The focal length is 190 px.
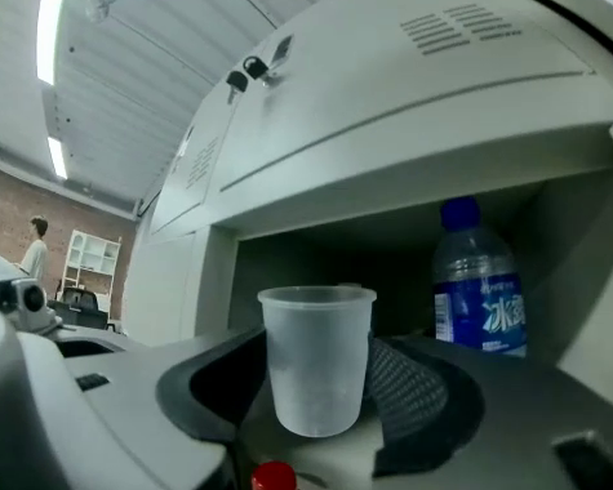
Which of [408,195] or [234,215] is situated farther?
[234,215]

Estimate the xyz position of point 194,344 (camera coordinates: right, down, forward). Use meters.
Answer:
(-0.043, 0.039, 0.066)

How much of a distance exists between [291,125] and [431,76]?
91 mm

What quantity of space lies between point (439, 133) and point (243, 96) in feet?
0.84

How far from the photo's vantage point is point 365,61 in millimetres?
93

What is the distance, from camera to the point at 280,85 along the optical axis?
6.00 inches

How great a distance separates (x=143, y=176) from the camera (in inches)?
99.67

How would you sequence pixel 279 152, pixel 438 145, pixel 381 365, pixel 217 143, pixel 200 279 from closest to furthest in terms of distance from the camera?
pixel 438 145
pixel 381 365
pixel 279 152
pixel 200 279
pixel 217 143

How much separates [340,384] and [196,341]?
71 mm

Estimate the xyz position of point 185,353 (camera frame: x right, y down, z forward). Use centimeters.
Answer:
(-4.3, 3.9, 5.8)

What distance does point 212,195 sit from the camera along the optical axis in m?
0.17

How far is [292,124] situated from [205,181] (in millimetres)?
123

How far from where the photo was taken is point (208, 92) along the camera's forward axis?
1352mm

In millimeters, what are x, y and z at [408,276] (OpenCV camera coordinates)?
(213, 68, 377)

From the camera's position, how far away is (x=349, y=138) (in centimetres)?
8.7

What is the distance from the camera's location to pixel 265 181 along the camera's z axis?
12.0 cm

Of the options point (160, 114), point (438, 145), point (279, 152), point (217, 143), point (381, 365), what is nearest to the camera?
point (438, 145)

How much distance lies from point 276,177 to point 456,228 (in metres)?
0.13

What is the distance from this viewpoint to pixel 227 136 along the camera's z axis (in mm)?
192

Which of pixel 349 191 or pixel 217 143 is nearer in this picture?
pixel 349 191

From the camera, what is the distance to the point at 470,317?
0.300 feet

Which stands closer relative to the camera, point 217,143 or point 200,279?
point 200,279

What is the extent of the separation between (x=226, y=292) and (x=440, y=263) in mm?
165
